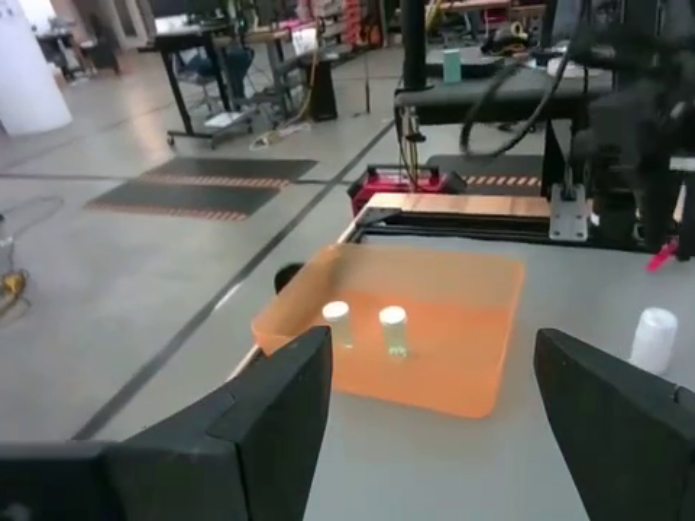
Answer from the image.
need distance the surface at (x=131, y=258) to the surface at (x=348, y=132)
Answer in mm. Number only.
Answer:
2071
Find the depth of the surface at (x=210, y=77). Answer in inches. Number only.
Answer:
172.9
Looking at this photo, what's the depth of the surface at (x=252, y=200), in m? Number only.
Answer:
3.081
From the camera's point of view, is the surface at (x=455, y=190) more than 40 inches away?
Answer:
yes
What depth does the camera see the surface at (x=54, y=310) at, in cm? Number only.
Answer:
231.4
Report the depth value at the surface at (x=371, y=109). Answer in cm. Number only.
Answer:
447.4
